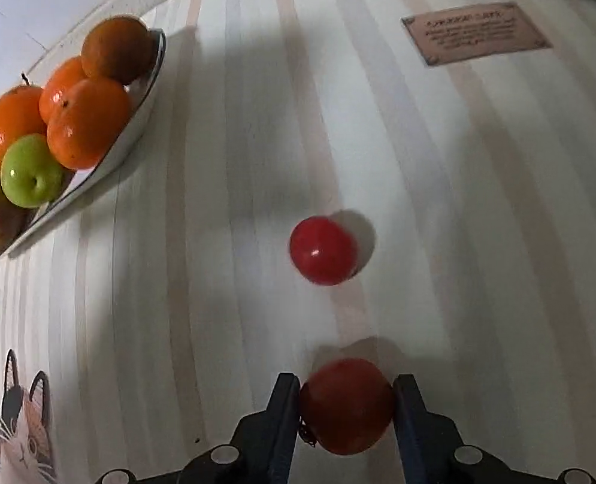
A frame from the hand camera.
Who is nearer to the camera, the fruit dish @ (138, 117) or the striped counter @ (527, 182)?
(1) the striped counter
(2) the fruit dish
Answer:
1
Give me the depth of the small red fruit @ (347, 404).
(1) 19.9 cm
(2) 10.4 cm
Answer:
2
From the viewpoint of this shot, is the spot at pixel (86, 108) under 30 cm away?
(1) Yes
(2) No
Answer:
1
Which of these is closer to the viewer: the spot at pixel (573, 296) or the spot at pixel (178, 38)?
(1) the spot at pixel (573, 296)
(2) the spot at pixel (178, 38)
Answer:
1
